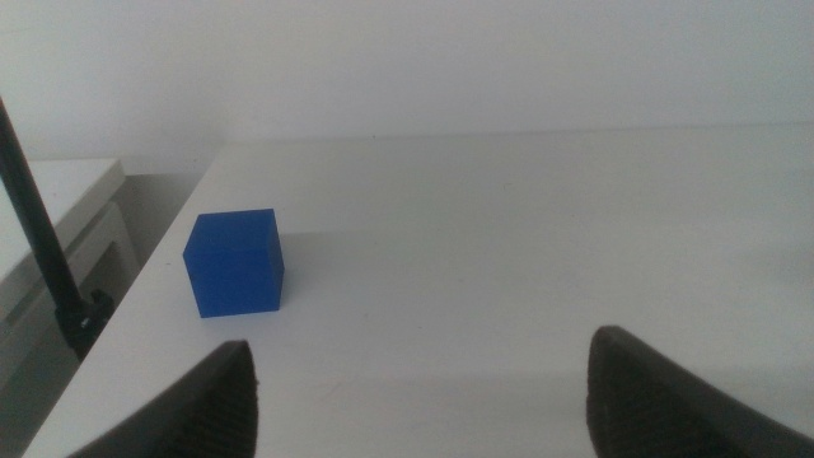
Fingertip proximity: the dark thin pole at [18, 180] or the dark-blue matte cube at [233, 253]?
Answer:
The dark-blue matte cube
